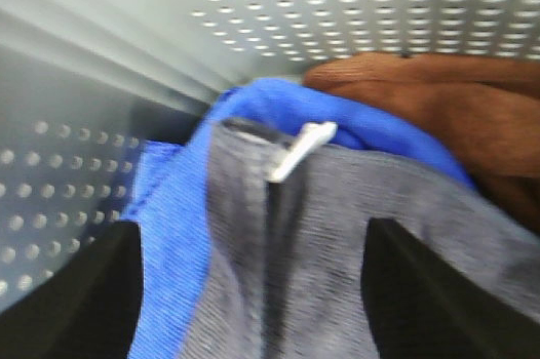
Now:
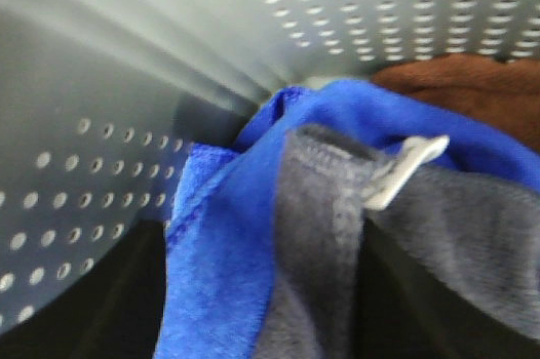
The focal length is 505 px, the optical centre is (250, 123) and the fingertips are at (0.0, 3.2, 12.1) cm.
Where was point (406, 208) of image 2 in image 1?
[314, 183]
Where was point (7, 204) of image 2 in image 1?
out of view
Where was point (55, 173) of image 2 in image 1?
[19, 168]
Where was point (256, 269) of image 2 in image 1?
[195, 241]
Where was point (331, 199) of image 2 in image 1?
[241, 176]
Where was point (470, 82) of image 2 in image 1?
[379, 76]
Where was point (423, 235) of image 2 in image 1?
[328, 204]
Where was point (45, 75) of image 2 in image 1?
[2, 85]
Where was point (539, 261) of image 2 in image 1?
[424, 220]
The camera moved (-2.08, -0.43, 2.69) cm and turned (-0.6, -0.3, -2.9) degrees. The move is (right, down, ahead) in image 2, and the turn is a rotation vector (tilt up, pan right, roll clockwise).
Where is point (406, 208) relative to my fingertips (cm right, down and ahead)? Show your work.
Same point in image 1: (314, 183)
Lens distortion: small
Corrected for the turn = (314, 183) rotated by (0.6, 0.3, 2.9) degrees = (314, 181)
Shift in x = 314 − 406 = -92 px
Pixels from centre = 314 − 250 = 64 px
Depth = (focal length × move right − pixels from centre × move ahead) ÷ shift = (505 × (-2.08) − 64 × 2.69) ÷ (-92) = (-1050.4 − 172.16) ÷ (-92) = -1222.56 ÷ (-92) = 13.3 cm
Right of the camera = (x − centre x) × depth ÷ focal length = (406 − 250) × 13.3 ÷ 505 = 4.1 cm
Down from the camera = (y − centre y) × depth ÷ focal length = (208 − 123) × 13.3 ÷ 505 = 2.2 cm
From the fingertips = (right, down, depth) − fingertips = (4.1, 2.2, 13.3) − (0.0, 3.2, 12.1) = (4.1, -1.0, 1.2) cm
Would closing now pinch that exact spot? maybe
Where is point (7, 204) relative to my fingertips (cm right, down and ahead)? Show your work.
Same point in image 1: out of view, so can't triangulate
Depth by eye ≈ 11.5 cm
Right of the camera = (x − centre x) × depth ÷ focal length = (7 − 250) × 11.5 ÷ 505 = -5.5 cm
Down from the camera = (y − centre y) × depth ÷ focal length = (204 − 123) × 11.5 ÷ 505 = 1.8 cm
From the fingertips = (right, down, depth) − fingertips = (-5.5, 1.8, 11.5) − (0.0, 3.2, 12.1) = (-5.5, -1.4, -0.6) cm
Would closing now pinch that exact spot? no
